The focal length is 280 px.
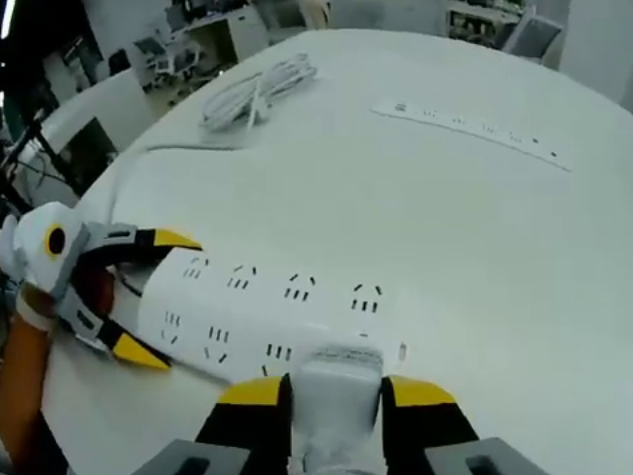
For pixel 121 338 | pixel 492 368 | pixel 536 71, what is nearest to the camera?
pixel 492 368

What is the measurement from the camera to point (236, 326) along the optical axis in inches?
6.93

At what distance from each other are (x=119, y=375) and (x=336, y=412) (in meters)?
0.226

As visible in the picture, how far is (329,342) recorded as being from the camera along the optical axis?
0.164m

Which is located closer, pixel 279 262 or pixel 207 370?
pixel 207 370

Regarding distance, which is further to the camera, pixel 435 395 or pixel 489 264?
pixel 489 264

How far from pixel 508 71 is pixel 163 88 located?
12.875 ft

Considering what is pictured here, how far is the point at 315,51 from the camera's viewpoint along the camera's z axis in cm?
59.2

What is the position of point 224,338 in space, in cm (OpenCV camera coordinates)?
(-6.3, 6.7, 17.5)

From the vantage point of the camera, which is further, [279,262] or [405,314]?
[279,262]

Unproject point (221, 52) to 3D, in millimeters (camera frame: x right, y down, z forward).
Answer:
(-1152, -2202, 2691)

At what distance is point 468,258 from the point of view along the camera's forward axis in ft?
0.685

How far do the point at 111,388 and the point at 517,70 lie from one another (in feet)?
3.031

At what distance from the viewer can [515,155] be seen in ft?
0.909

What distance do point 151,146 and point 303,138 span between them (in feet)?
0.976

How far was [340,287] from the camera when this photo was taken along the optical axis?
193mm

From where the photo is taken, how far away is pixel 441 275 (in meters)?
0.204

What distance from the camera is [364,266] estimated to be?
221mm

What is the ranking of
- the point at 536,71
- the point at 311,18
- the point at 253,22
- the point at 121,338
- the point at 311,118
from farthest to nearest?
the point at 253,22, the point at 311,18, the point at 536,71, the point at 311,118, the point at 121,338

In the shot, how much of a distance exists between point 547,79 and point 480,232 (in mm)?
631

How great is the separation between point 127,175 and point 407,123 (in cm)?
43.9

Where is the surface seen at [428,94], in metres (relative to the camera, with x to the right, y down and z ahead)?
(0.173, -0.233, 0.384)

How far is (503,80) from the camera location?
420 mm
